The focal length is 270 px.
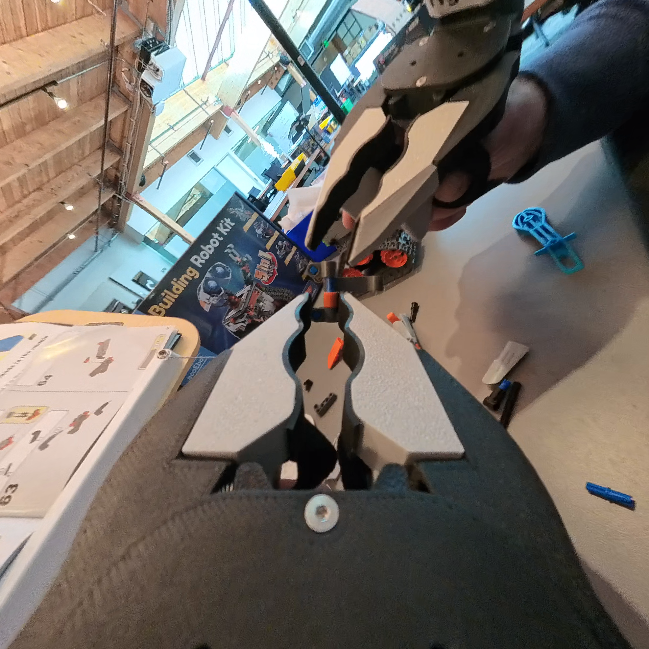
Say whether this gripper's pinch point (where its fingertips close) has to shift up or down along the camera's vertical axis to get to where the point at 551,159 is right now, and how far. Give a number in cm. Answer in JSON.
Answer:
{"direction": "up", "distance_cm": 12.0}

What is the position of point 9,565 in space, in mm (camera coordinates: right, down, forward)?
(-179, 137, 155)

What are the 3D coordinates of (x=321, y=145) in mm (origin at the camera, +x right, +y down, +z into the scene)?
(-27, -1929, 2940)

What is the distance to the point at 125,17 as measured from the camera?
3.364 m

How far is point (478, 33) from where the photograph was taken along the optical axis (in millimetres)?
152

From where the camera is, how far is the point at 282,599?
40 mm

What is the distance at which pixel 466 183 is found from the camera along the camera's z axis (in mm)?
164

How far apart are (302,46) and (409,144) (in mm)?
6698

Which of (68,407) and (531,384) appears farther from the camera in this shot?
(68,407)

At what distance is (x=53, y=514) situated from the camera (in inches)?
6.74

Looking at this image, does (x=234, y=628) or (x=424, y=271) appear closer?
(x=234, y=628)

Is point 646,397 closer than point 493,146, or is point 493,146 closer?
point 646,397

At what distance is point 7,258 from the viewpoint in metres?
4.680

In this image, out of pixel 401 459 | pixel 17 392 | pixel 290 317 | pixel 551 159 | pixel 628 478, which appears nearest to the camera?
pixel 401 459

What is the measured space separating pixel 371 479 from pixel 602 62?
346mm

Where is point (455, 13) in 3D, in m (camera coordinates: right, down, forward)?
(0.078, -0.185, 0.162)

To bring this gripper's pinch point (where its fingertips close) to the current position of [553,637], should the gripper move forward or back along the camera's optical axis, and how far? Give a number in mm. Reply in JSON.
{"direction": "back", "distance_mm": 115}

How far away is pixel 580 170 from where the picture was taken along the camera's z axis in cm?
26.2

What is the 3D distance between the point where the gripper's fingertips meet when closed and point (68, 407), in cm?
25.3

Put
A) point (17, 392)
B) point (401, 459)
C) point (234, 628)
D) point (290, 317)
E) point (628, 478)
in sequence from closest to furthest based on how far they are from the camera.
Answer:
point (234, 628) < point (401, 459) < point (290, 317) < point (628, 478) < point (17, 392)

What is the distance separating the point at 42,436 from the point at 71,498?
0.238 feet

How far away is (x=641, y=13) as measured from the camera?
179 millimetres

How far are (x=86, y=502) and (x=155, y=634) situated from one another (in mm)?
218

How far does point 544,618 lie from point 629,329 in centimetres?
20.5

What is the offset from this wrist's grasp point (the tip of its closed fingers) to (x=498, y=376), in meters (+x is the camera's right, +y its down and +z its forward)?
(0.128, 0.054, 0.048)

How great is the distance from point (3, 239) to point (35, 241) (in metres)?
0.876

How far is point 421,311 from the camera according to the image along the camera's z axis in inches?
12.10
